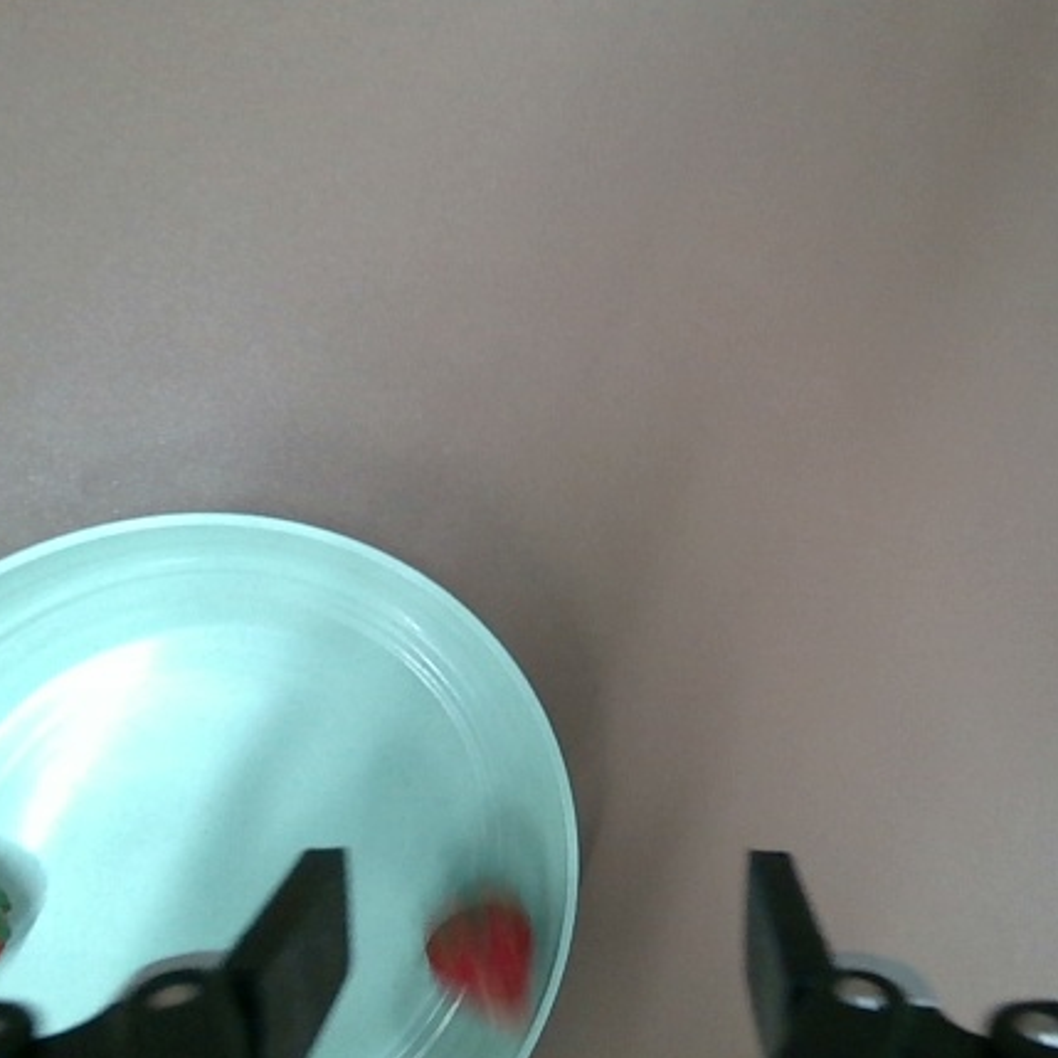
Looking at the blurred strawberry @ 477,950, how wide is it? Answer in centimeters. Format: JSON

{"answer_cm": 3.1}

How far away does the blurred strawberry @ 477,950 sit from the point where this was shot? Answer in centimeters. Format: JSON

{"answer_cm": 27.0}

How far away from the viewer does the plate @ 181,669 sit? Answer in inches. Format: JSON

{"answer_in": 10.3}

